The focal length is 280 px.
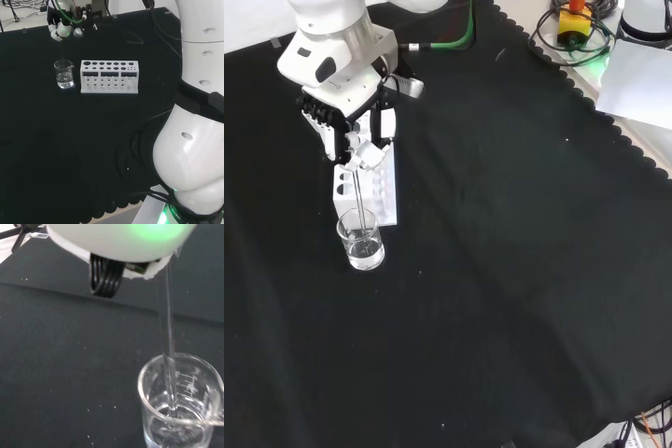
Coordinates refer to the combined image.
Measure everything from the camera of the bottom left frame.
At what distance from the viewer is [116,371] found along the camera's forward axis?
0.37 m

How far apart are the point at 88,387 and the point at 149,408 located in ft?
0.48

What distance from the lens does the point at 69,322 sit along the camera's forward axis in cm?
44.2

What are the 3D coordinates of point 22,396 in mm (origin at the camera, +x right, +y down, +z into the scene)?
(-112, 76, 357)

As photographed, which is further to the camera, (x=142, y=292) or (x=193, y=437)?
(x=142, y=292)

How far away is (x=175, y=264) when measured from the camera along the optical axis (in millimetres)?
517

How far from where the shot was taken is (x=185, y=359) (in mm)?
255

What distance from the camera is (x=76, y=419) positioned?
1.070ft

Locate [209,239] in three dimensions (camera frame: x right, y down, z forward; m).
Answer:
(0.188, -0.187, 0.561)

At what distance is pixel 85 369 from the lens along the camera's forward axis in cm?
37.5

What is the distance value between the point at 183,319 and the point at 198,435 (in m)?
0.21

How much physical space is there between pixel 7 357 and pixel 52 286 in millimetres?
166

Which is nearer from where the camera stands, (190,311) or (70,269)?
(190,311)

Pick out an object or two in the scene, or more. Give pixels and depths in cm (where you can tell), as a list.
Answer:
- rod (169, 345): 38.5 cm
- beaker (180, 404)

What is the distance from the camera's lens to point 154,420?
229 mm

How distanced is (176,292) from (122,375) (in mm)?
181

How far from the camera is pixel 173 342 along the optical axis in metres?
0.39

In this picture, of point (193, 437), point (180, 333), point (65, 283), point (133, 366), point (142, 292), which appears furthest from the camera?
point (65, 283)
